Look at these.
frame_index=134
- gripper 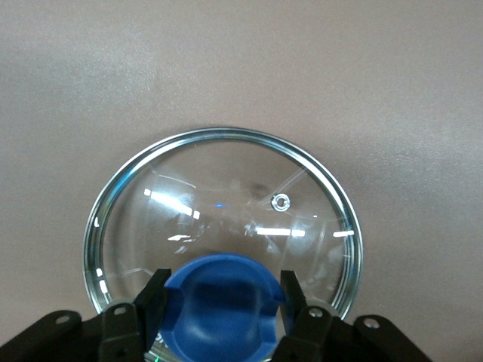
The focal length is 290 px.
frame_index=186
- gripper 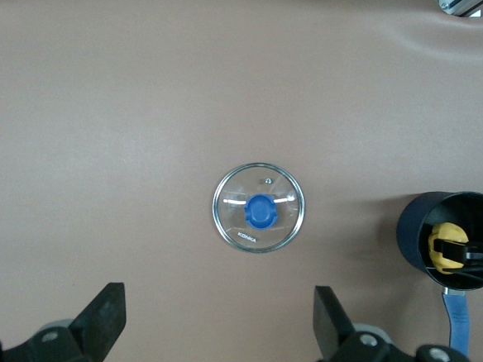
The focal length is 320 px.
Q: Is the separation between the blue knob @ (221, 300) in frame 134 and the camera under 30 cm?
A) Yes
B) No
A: A) Yes
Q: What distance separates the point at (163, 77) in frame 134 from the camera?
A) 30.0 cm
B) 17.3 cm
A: B) 17.3 cm
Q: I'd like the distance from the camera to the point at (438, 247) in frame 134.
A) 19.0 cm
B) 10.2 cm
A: A) 19.0 cm
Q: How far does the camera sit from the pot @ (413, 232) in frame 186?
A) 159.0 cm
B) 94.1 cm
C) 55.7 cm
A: C) 55.7 cm
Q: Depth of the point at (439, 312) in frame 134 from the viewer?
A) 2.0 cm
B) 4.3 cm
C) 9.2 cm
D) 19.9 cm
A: D) 19.9 cm
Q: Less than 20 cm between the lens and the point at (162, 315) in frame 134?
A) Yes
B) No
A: A) Yes
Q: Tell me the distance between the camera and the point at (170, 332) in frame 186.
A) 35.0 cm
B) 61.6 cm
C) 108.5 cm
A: B) 61.6 cm
